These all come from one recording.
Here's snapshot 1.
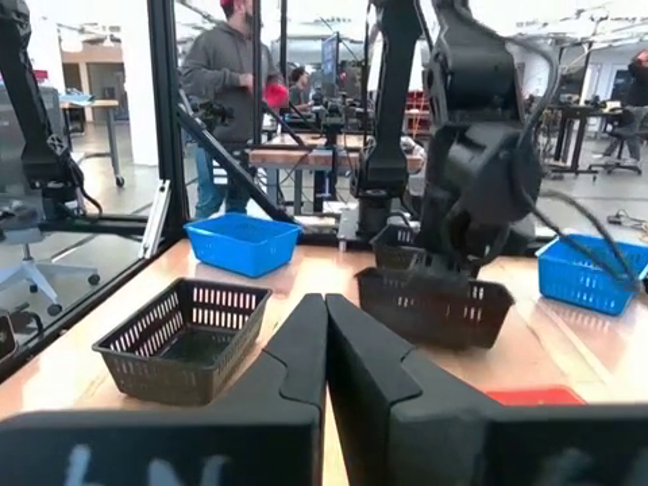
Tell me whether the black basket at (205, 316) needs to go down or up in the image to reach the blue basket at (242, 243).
up
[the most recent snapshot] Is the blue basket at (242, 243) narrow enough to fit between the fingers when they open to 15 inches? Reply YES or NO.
YES
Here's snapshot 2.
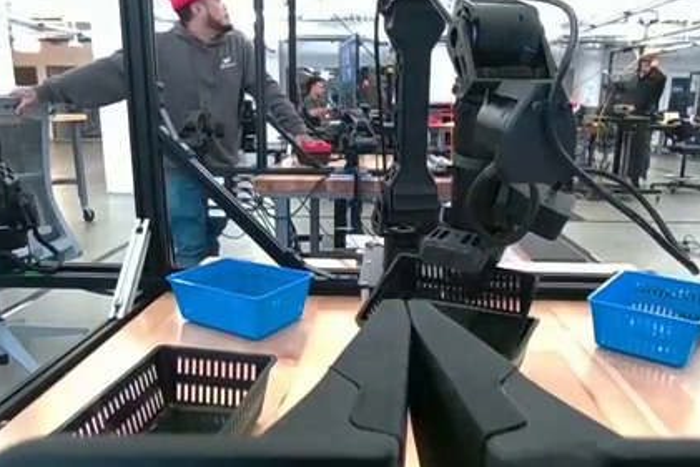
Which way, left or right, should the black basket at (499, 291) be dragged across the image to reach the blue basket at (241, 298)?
left
